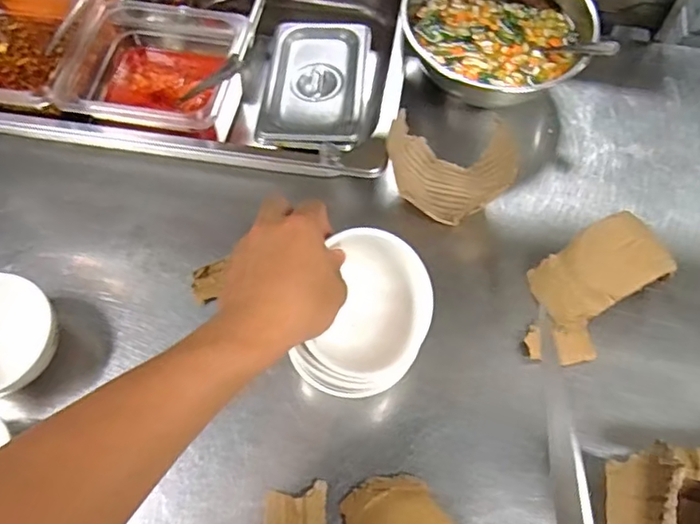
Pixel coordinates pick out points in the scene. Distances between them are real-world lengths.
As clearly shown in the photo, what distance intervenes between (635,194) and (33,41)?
2.274ft

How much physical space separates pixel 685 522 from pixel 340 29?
58.6 centimetres

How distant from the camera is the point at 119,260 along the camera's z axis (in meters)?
0.580

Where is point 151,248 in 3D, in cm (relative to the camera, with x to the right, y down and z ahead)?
(-20.8, -1.4, 59.0)

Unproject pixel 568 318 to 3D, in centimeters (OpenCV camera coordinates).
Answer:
(20.5, 5.3, 52.9)

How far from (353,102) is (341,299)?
0.910 ft

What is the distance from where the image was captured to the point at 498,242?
604 mm

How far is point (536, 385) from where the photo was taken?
51.9 centimetres

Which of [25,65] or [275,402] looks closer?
[275,402]

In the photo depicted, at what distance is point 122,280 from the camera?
56.8 centimetres

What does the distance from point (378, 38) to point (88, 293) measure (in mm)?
468

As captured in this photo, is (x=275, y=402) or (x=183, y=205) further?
(x=183, y=205)

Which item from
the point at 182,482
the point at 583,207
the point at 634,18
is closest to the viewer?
the point at 182,482

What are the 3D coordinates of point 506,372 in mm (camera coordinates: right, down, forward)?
(145, 103, 524)

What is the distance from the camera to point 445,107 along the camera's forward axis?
0.706m

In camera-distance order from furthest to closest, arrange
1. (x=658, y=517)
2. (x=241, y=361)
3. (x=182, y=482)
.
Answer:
1. (x=182, y=482)
2. (x=658, y=517)
3. (x=241, y=361)

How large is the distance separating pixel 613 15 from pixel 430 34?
0.260 m

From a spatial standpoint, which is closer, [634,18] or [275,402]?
[275,402]

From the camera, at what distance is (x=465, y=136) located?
2.342ft

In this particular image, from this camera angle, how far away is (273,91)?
1.975 feet

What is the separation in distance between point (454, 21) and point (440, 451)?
1.561 ft

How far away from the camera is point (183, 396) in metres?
0.307

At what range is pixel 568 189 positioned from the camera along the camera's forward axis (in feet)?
2.043
